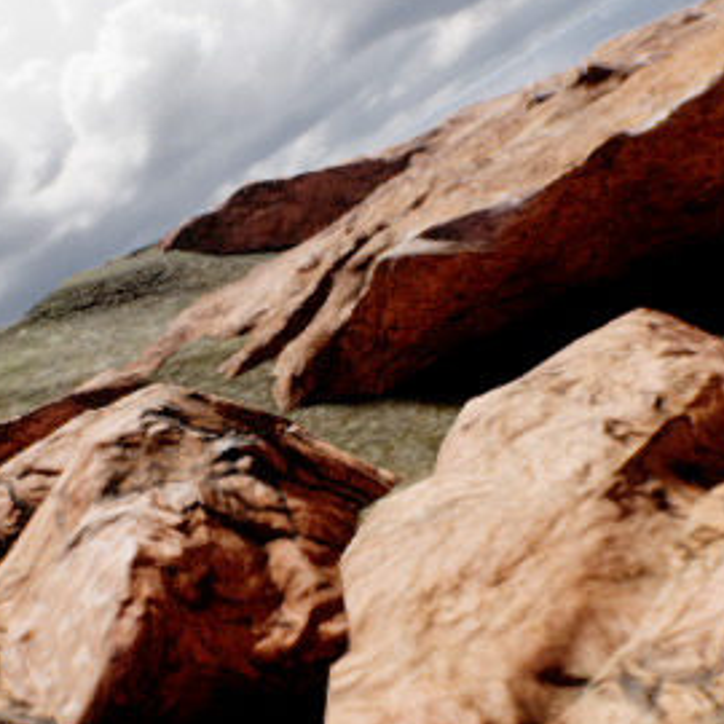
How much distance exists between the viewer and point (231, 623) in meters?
19.3

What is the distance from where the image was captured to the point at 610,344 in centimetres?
2928

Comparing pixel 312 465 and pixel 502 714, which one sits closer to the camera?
pixel 502 714

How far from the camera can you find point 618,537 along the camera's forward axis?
19.6m

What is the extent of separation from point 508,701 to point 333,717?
11.8 feet

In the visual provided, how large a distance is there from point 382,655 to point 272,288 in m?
40.0

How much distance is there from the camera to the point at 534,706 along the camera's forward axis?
1618cm

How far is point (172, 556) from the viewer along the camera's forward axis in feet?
64.2

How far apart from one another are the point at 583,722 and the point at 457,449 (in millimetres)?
11911

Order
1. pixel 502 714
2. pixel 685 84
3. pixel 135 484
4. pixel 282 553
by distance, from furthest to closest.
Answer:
pixel 685 84 > pixel 135 484 > pixel 282 553 > pixel 502 714

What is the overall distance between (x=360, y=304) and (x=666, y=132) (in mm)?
14747

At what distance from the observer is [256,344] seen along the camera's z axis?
4682 cm

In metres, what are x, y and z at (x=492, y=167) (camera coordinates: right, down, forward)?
(6.65, -10.35, 49.86)

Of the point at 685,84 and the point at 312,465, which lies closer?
the point at 312,465

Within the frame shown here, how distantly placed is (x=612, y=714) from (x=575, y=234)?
28814 mm

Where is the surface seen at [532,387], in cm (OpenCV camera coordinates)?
(494, 91, 2727)

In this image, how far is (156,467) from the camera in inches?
945

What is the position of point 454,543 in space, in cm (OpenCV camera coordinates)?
(204, 431, 2036)

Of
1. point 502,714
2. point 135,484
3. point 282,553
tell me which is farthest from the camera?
point 135,484

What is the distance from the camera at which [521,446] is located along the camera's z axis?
80.5 feet

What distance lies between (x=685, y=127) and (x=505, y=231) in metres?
8.70

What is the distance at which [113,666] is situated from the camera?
1719cm

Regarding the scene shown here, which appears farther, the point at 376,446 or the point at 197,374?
the point at 197,374
